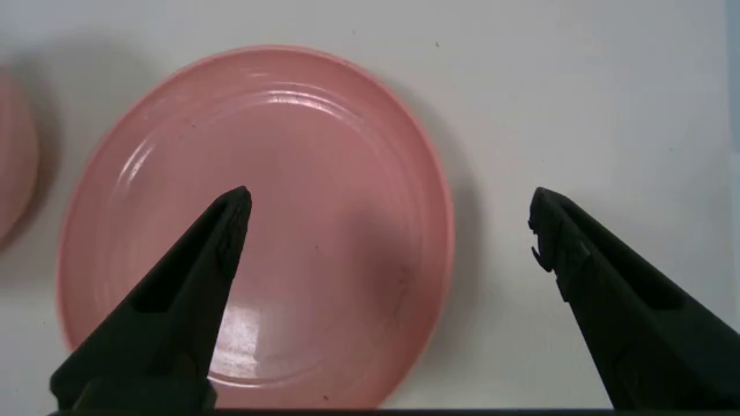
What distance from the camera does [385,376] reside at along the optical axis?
14.1cm

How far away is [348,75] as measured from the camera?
17.0 centimetres

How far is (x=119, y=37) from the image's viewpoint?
22.4cm

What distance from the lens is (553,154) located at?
16.3 centimetres

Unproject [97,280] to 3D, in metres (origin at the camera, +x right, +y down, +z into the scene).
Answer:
(-0.128, 0.034, 0.178)

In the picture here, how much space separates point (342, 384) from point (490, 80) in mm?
150

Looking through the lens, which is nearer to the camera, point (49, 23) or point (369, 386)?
point (369, 386)

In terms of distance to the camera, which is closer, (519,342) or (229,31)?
(519,342)

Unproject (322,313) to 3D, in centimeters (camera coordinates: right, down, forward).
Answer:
(-2.0, 4.6, 16.5)

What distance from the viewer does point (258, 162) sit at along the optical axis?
0.184 m

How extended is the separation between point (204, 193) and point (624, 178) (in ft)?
0.630

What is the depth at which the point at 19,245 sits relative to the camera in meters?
0.200

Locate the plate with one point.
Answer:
(256, 220)

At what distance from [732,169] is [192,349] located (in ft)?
0.666

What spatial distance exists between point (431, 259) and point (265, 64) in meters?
0.118

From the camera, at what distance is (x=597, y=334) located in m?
0.087

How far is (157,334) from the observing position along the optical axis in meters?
0.067
